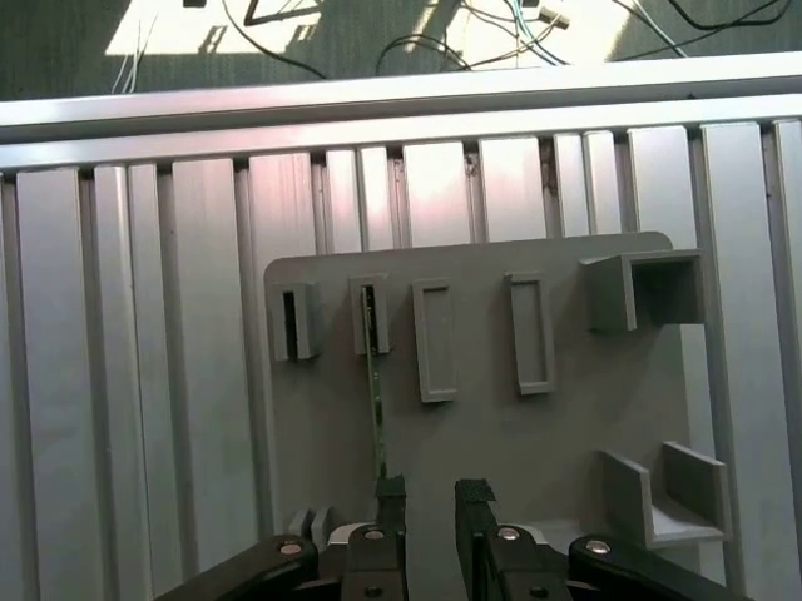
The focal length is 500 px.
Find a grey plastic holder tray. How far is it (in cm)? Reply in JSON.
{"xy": [530, 359], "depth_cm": 23.7}
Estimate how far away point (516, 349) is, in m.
0.238
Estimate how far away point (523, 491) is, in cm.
24.4
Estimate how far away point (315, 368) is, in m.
0.244
